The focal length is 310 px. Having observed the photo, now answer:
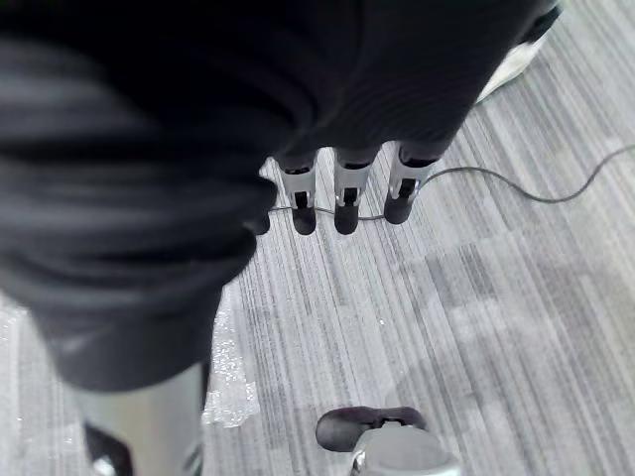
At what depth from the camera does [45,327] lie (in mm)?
55

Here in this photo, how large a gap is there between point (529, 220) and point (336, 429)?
56.8 cm

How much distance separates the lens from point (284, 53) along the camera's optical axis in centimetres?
5.1

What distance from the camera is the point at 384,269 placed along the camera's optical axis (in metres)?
0.66

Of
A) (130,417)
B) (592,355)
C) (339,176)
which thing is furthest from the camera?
(592,355)

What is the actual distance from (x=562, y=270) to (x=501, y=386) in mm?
261

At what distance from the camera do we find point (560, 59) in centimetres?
74.1

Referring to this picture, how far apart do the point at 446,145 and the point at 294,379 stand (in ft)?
1.91

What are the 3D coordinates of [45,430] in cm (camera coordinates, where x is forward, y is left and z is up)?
(64.0, 52.8, -36.4)

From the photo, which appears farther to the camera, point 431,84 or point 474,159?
point 474,159

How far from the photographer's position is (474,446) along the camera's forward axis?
55.9 centimetres

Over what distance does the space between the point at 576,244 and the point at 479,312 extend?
247mm

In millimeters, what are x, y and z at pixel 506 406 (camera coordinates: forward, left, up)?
(571, -372, -277)

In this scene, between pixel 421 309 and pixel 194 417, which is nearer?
pixel 194 417

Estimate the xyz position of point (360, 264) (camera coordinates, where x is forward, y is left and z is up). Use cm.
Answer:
(66.3, -12.4, -2.2)

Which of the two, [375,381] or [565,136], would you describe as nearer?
[375,381]

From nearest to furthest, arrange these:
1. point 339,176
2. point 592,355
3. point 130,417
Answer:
point 130,417
point 339,176
point 592,355

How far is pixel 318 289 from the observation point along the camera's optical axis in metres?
0.66

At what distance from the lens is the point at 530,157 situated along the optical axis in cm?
69.1

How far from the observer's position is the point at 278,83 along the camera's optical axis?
2.12 inches

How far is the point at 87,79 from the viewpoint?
42mm

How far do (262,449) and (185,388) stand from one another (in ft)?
2.06

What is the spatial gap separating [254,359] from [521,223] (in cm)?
62.0
